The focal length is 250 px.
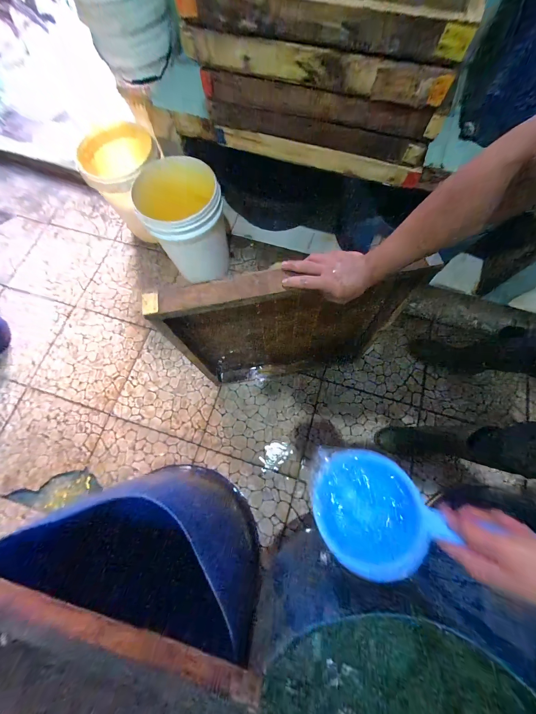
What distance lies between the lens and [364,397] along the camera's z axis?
97.8 centimetres

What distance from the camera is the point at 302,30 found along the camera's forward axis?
1.652ft

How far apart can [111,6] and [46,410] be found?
1493mm

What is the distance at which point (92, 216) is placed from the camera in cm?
135.5

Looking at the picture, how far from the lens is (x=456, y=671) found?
599mm

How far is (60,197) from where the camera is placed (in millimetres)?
1381

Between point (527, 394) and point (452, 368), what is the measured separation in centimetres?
25.6

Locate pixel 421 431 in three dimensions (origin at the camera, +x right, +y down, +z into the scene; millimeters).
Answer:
(581, 280, 932)

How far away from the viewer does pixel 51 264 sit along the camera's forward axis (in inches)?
49.44

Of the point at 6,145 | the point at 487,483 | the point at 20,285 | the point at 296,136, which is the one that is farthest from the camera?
the point at 6,145

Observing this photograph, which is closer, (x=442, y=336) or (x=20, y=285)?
(x=442, y=336)

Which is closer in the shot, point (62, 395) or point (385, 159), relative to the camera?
point (385, 159)

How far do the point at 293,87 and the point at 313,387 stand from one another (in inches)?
34.32

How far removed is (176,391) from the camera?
100.2 cm

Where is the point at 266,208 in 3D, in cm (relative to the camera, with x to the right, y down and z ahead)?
(-0.5, -68.8, 113.8)

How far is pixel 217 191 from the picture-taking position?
78.1cm

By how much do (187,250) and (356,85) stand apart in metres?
0.758

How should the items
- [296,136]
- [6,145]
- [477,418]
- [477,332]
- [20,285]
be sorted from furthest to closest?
1. [6,145]
2. [20,285]
3. [477,332]
4. [477,418]
5. [296,136]

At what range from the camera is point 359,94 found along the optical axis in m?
0.542

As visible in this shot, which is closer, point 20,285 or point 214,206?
point 214,206

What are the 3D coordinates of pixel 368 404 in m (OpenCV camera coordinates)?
(0.394, 0.188, 0.967)

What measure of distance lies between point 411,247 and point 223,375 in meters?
0.747

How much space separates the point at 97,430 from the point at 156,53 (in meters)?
1.401
